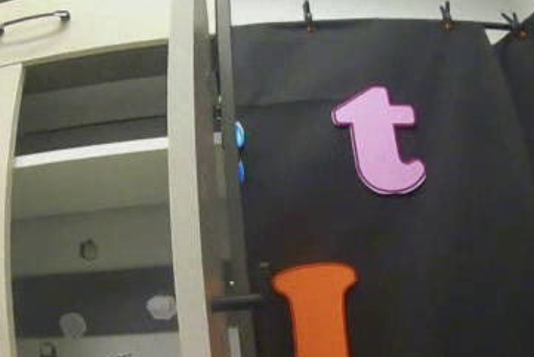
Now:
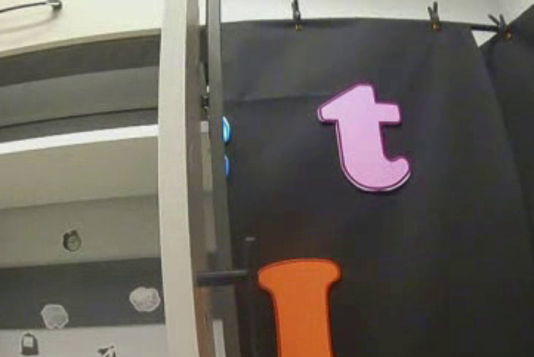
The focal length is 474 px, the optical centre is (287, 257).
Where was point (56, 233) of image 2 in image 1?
[72, 242]
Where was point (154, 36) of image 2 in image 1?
[162, 46]
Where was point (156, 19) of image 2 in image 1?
[163, 30]
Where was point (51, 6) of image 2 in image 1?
[58, 17]
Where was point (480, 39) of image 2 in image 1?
[493, 38]
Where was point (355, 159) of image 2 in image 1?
[370, 162]
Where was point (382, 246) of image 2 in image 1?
[398, 249]
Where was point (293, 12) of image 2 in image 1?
[304, 14]
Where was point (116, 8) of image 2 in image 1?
[123, 18]
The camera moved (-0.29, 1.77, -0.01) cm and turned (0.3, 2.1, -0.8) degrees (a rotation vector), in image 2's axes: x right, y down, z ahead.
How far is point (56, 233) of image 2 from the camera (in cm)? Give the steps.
Same point in image 1: (72, 242)
Lens distortion: too large to triangulate
Depth by eye ~ 78.5 cm
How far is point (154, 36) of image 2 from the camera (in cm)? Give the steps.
Same point in image 1: (162, 46)
Lens distortion: too large to triangulate
Depth by eye ~ 55.4 cm
